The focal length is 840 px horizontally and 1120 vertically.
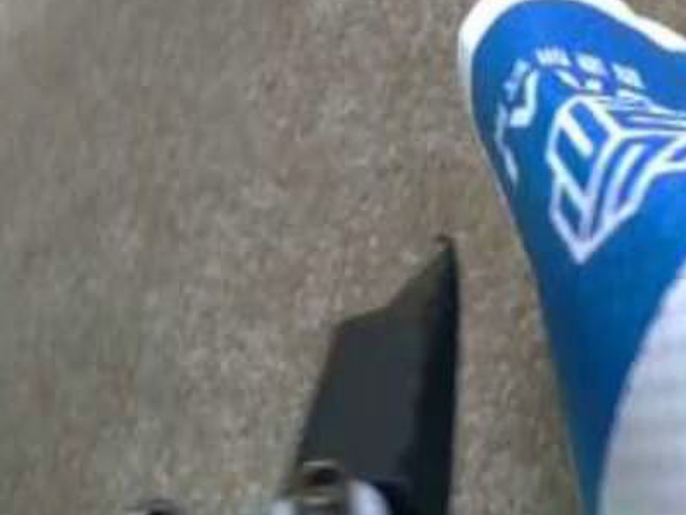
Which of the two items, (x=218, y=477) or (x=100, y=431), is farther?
(x=100, y=431)

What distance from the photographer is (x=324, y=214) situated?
0.283 m

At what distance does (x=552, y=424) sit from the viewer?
0.192 meters

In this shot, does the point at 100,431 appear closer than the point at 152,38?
Yes

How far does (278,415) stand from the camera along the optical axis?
0.257 m

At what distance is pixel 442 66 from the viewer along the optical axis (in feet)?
0.904

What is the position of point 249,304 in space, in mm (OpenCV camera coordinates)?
(-30, 12, 290)

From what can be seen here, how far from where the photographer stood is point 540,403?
197 millimetres

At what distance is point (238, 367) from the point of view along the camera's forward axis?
0.280m

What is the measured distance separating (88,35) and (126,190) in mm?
123

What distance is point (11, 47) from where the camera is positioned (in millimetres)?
531

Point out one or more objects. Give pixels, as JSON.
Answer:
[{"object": "cup", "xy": [650, 219]}]

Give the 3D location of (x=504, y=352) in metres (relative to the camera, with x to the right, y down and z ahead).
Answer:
(0.041, 0.018, 0.211)

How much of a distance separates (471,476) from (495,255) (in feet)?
0.159

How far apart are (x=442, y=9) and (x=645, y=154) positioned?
7.61 inches

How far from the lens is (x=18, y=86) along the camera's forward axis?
0.501m

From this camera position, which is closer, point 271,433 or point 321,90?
point 271,433

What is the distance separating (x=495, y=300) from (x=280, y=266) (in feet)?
0.298
